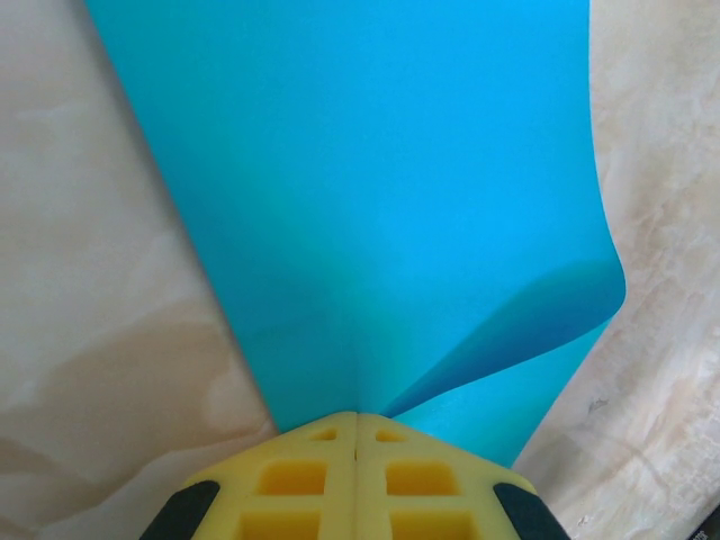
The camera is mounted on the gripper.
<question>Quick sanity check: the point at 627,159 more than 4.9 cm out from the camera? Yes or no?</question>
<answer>yes</answer>
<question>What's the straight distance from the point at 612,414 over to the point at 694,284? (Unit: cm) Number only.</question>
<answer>6</answer>
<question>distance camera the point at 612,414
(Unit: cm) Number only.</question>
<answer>18</answer>
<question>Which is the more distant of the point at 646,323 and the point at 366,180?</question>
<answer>point at 646,323</answer>
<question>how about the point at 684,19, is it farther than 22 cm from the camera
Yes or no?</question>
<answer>no</answer>
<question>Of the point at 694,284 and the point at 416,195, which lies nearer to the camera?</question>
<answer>point at 416,195</answer>
